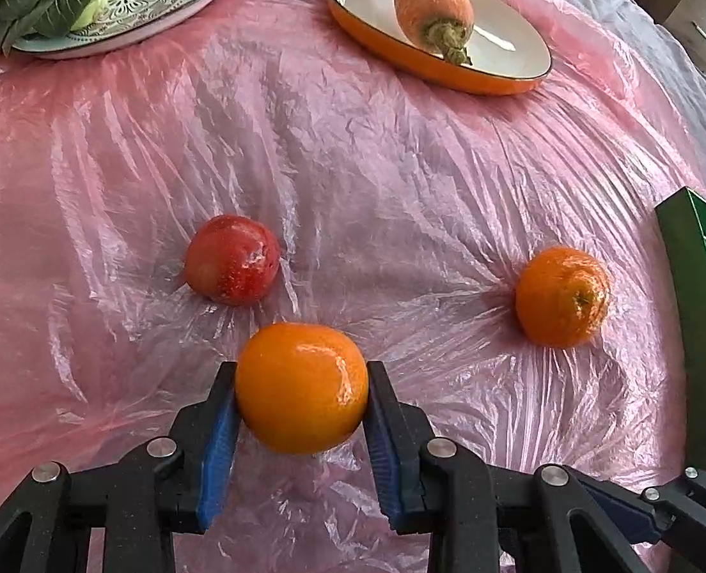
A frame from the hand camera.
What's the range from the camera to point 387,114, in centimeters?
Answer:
18.3 centimeters
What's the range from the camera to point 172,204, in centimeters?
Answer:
13.9 centimeters
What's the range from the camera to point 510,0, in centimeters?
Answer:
26.5 centimeters
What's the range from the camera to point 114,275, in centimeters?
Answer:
12.4 centimeters
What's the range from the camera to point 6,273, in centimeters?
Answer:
10.5 centimeters
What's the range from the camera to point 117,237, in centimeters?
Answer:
12.8 centimeters
